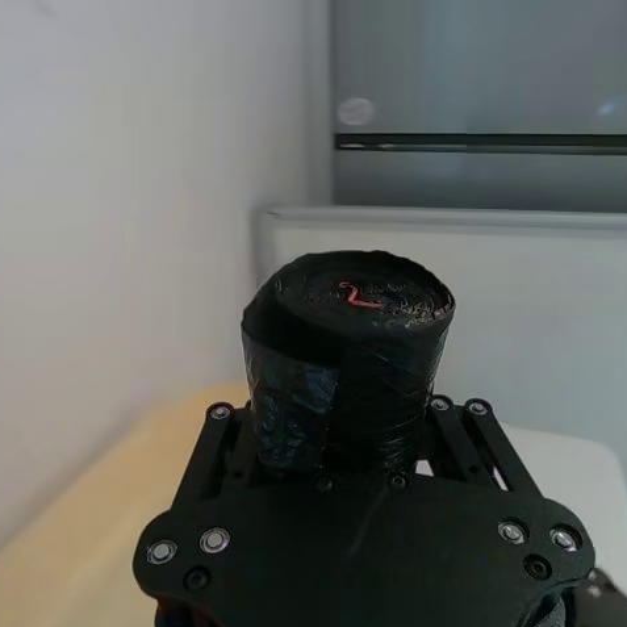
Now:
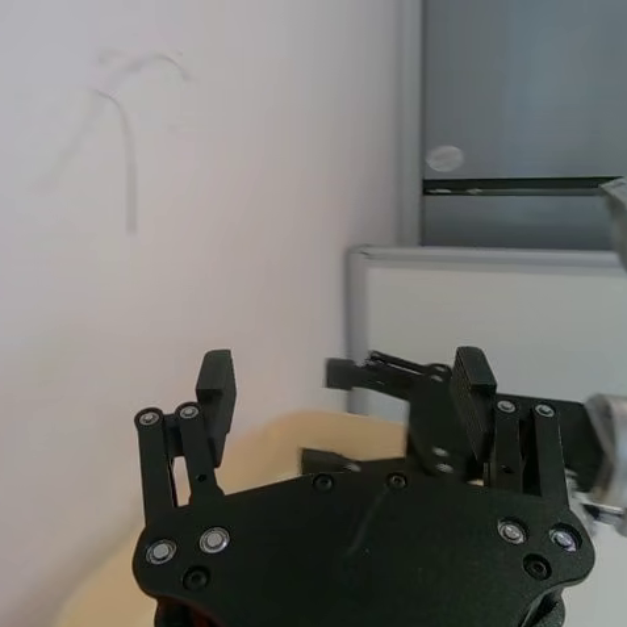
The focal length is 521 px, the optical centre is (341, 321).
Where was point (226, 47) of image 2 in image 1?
out of view
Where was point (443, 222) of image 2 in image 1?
[355, 178]
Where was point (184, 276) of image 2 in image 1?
[63, 247]
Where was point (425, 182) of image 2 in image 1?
[336, 136]
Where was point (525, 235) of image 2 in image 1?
[436, 192]
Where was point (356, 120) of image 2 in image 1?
[259, 68]
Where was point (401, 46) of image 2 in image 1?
out of view
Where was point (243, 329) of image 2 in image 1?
[140, 300]
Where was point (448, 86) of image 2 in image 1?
[358, 33]
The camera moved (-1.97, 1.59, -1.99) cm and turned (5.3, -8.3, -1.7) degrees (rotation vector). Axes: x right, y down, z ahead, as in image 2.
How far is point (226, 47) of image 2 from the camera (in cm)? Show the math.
Same point in image 1: out of view, so can't triangulate
Depth: about 49.7 cm
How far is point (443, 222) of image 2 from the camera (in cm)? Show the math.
Same point in image 1: (355, 178)
Lens distortion: small
Without the rotation = (355, 178) rotated by (-5.3, 8.3, 1.7) degrees = (434, 229)
Disparity in x = 434 - 443 = -9 px, too small to triangulate
Depth: about 95.1 cm
